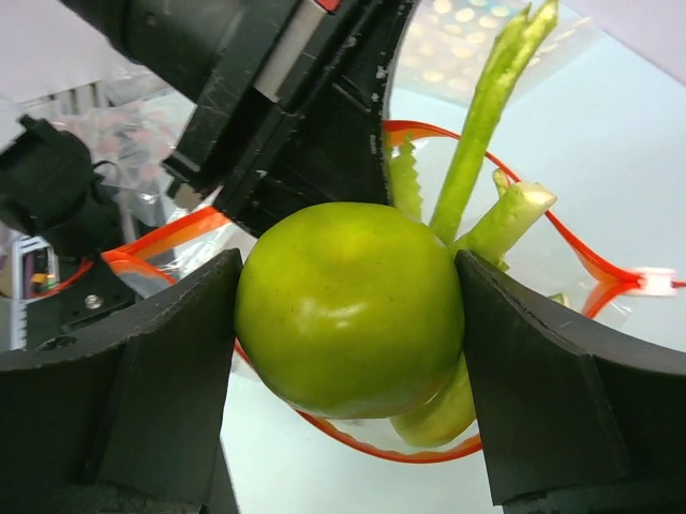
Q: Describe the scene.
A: A dark gripper has a shiny, rounded green item between its fingers, above an open clear bag with an orange rim. Green stalks stick out of the bag, and another black robotic gripper reaches in from the upper left. The surface below is pale.
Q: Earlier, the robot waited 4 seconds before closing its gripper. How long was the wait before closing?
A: 4 seconds
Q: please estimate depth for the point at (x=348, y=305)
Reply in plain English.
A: The camera is separated from the point at (x=348, y=305) by 11.9 cm.
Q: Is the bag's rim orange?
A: Yes, the bag's rim is orange.
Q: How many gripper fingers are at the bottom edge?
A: There are two gripper fingers.
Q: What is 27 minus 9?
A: 18
